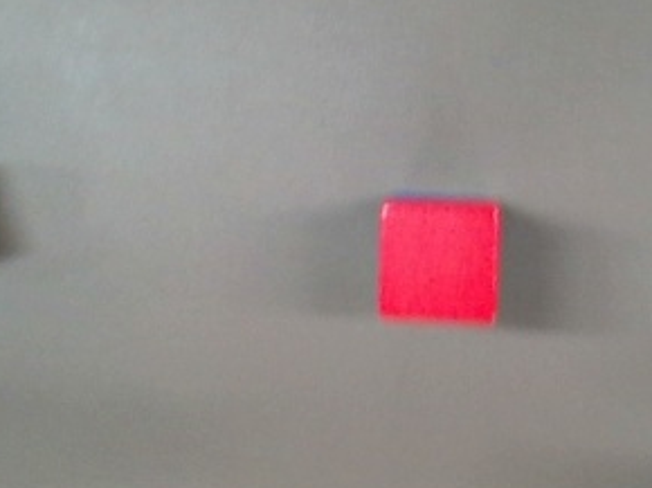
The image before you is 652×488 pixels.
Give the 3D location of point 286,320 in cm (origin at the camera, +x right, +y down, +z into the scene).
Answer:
(-2.1, 4.1, 47.1)

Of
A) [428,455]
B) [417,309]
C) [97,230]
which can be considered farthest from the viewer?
[97,230]

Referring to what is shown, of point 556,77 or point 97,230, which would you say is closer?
point 556,77

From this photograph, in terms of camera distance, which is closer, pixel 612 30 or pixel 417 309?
pixel 417 309

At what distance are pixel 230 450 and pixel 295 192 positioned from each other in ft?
0.48

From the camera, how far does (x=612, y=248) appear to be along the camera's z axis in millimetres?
433

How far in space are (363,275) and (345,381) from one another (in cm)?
5.8

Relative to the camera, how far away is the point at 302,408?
1.552 ft

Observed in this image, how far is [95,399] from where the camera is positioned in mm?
499

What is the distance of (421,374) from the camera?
45.8 cm

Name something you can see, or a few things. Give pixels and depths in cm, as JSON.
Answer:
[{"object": "red block", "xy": [441, 261], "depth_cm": 38.1}]

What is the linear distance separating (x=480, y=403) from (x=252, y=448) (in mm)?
128

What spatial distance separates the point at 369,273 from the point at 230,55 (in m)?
0.14

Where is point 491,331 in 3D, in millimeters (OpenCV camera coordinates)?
(86, 46, 449)

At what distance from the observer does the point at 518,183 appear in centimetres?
44.0

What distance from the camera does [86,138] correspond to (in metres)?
0.49

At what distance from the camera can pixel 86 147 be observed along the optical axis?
48.8cm

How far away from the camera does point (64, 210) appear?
0.49 meters
